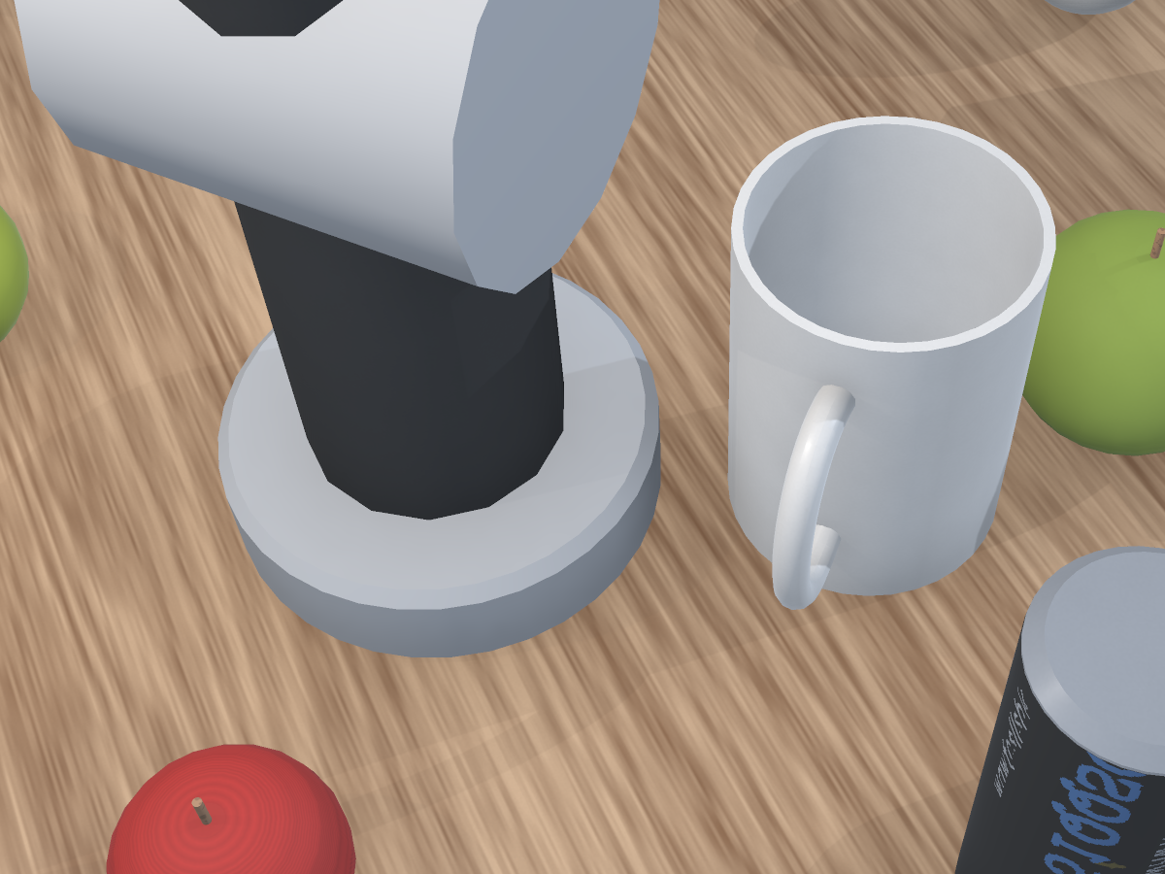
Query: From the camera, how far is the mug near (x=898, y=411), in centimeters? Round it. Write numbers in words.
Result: forty-five centimetres
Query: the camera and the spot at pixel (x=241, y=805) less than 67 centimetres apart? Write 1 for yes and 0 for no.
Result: 1
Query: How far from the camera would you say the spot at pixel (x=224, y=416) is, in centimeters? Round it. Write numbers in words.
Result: fifty-four centimetres
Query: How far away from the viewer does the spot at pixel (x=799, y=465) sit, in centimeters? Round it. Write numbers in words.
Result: forty-four centimetres
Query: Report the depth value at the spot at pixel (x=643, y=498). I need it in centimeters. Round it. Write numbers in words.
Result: fifty-two centimetres
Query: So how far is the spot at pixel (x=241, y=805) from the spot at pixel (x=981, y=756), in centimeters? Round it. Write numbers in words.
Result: twenty centimetres
